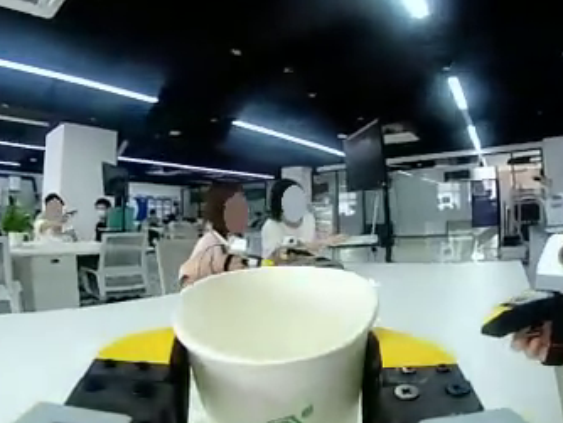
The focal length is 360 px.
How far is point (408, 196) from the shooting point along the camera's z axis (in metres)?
5.924

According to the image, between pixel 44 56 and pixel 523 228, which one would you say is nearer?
pixel 44 56

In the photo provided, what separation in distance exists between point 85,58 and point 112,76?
49.8 cm

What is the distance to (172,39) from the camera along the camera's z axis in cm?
285.1

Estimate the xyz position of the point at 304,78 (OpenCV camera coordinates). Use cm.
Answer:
(26.1, -151.9, 387.2)

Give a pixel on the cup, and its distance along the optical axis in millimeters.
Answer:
(275, 396), 87 millimeters

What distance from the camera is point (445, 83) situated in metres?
3.949

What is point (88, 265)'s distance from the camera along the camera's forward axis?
2.808m

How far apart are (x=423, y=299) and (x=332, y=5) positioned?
7.803 ft

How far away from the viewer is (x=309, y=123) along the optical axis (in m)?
5.597

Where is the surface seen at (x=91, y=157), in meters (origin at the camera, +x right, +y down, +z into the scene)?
(-3.126, -0.816, 5.219)

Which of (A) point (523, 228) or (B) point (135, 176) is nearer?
(A) point (523, 228)

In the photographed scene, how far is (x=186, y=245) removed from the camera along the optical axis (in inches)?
74.70

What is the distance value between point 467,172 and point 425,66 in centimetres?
288.9

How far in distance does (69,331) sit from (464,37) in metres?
3.698

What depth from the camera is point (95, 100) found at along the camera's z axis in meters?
4.227

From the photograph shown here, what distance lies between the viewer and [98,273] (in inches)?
102.47
